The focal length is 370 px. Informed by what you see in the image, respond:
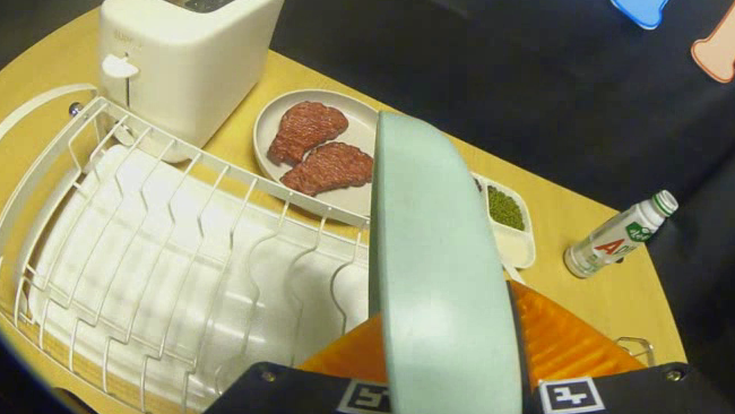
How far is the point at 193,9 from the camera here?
254 mm

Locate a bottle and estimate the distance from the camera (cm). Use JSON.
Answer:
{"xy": [621, 235], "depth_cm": 40.6}

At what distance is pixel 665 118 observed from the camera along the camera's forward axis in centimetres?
62.9

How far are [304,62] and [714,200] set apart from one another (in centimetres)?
109.2

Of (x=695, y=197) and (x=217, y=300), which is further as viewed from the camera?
(x=695, y=197)

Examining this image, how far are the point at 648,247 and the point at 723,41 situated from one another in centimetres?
70.7

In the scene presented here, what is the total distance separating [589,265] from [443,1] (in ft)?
1.779

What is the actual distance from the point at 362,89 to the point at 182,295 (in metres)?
0.549

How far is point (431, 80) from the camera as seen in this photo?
0.651 m

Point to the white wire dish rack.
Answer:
[161, 265]

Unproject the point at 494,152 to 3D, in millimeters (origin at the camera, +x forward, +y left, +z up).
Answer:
(774, -279, 137)

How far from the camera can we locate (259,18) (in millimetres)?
332

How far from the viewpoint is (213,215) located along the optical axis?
1.108ft

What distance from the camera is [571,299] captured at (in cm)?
45.5

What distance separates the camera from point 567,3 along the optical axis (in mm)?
486

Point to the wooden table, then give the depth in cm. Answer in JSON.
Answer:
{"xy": [604, 286], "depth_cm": 49.5}

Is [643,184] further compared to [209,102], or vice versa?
[643,184]

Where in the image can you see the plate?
(440, 308)

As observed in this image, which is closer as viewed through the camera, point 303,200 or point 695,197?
point 303,200

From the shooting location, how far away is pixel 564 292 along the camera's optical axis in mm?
459

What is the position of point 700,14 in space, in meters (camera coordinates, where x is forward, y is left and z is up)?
(0.419, -0.656, 0.435)

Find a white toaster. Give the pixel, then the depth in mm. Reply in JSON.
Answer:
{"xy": [190, 49], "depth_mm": 247}
